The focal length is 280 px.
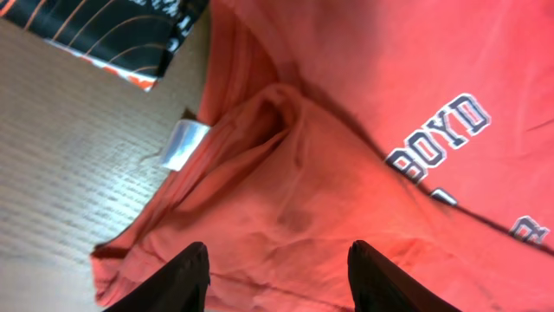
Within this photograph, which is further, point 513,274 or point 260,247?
point 513,274

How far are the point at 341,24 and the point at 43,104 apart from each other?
0.586 ft

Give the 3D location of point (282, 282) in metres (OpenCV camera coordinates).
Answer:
(0.002, 0.093, 0.208)

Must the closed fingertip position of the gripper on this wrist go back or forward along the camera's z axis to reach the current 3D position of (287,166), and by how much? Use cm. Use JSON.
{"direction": "forward", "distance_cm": 6.5}

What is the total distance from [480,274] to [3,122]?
15.78 inches

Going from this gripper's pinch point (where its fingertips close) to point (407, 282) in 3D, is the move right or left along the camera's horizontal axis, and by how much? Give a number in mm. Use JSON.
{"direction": "right", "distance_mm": 30}

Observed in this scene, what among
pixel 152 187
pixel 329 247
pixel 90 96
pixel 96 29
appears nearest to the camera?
pixel 96 29

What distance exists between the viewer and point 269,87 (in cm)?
16.2

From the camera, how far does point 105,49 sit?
130mm

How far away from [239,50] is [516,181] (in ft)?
0.908

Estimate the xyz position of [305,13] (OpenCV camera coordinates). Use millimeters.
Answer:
(16, -87, 170)

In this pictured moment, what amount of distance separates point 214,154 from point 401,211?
141 mm

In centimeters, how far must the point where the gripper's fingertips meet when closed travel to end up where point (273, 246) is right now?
10.2

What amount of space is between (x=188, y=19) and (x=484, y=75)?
0.727 feet

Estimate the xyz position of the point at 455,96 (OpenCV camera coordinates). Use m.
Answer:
(0.136, -0.046, 0.216)

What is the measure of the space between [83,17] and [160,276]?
0.396 ft

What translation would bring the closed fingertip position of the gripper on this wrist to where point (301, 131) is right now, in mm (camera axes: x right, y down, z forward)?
(14, -48, 66)

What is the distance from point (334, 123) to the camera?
6.86 inches

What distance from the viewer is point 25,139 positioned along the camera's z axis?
15.2cm

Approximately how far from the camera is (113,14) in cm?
12.7

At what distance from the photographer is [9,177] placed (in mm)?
155

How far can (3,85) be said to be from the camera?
14.3cm

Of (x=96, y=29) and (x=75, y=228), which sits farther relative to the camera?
(x=75, y=228)

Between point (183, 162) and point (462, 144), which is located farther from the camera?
point (462, 144)

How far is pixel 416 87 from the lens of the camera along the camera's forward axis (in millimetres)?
203

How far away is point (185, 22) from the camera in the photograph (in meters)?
0.153

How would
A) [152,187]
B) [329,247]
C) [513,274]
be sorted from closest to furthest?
[152,187] → [329,247] → [513,274]
